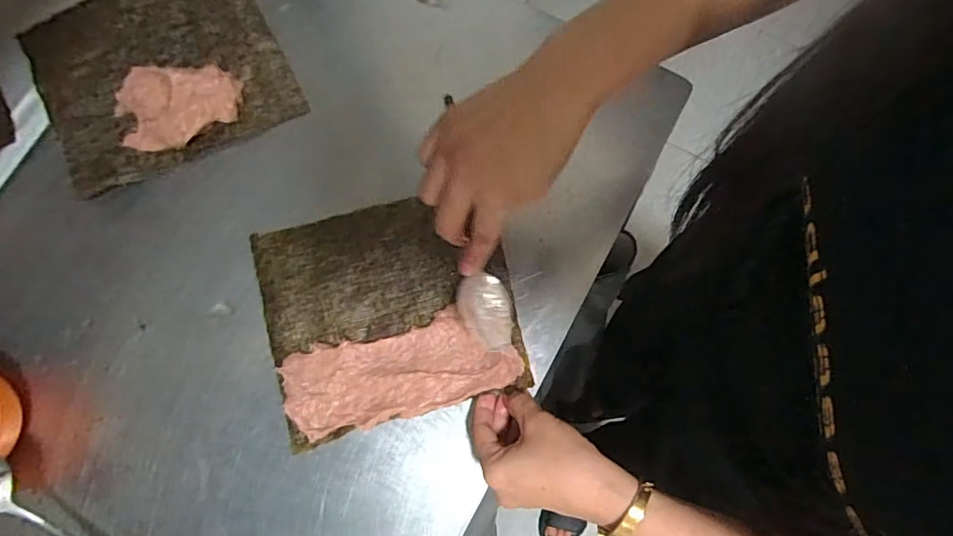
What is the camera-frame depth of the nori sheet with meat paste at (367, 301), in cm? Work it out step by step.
Edge pixels: (262, 305), (458, 257)
Real size parallel to the image plane ≈ 16.4 cm
Size in the image = √((458 - 262)² + (305 - 257)²) = 202 px
Focal length ≈ 540 px
Distance = focal length × real size / size in the image = 540 × 16.4 / 202 = 43.8 cm
